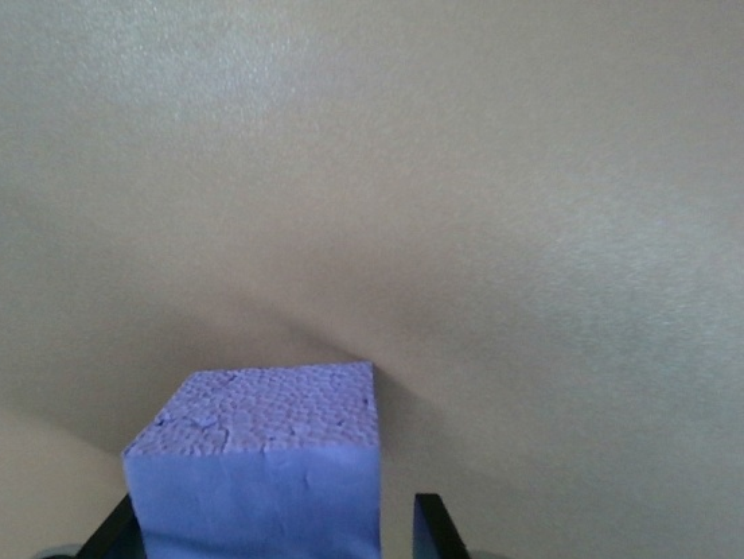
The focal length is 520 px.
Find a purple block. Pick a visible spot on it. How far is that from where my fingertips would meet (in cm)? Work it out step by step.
Where the fingertips would meet: pixel (285, 526), depth ≈ 16.4 cm
Purple block: pixel (252, 474), depth ≈ 12.2 cm
Forward = object depth - fingertip depth = 12.2 - 16.4 = -4.2 cm
Right of the fingertips ≈ -0.5 cm
Down from the fingertips ≈ -2.8 cm
Straight-line distance = √(forward² + right² + down²) = √((-4.2)² + (-0.5)² + (-2.8)²) = 5.1 cm
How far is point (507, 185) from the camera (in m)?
0.155
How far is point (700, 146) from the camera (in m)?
0.148
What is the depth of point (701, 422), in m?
0.171
